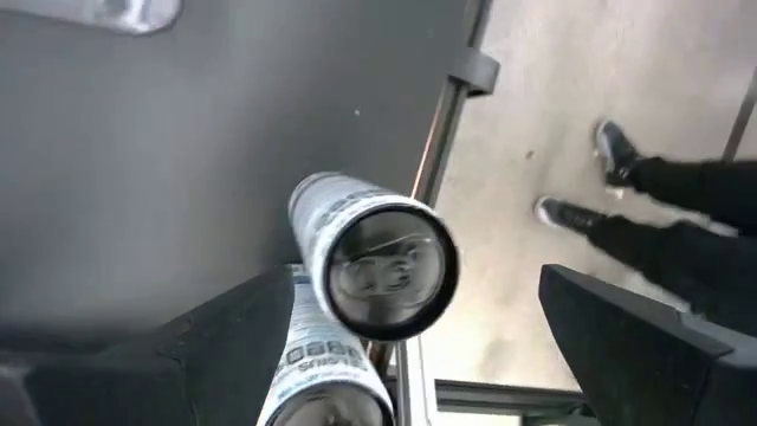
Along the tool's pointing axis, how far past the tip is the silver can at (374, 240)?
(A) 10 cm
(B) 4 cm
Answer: B
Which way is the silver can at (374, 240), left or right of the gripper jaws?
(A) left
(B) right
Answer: A
